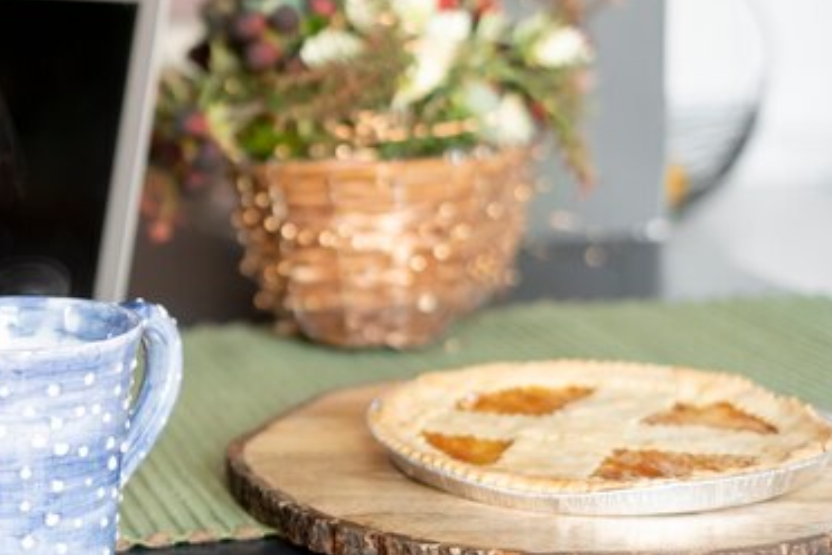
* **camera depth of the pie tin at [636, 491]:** 4.6 feet
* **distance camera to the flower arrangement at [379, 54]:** 5.9 feet
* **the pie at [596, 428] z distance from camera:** 5.0 feet
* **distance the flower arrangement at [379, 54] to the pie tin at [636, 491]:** 1.5 feet
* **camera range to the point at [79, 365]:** 4.4 feet
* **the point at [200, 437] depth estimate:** 5.4 feet
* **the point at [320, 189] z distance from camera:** 5.9 feet
